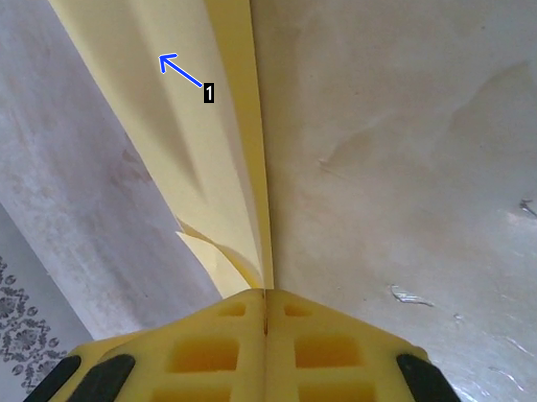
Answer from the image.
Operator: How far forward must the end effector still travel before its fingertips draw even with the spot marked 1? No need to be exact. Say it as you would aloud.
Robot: Six centimetres
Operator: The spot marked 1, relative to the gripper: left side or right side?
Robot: Left
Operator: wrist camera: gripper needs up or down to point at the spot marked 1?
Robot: Up
